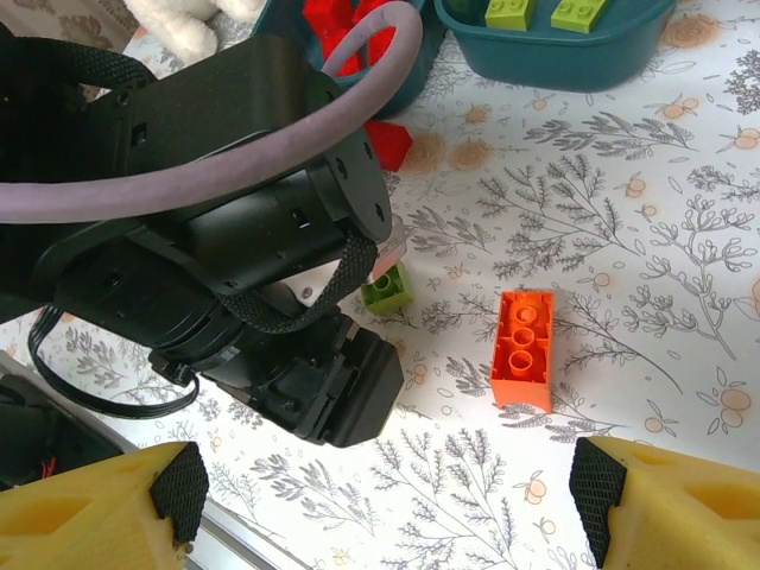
### Counting items across the picture from one side, which side, right or left, should you count from for the green lego @ (x=388, y=293) to be counted before the orange lego @ (x=520, y=368)?
A: right B: left
B

### Which way would a fan aimed from the green lego @ (x=388, y=293) at the orange lego @ (x=520, y=368) push the air, right or left as seen by the camera?
A: left B: right
B

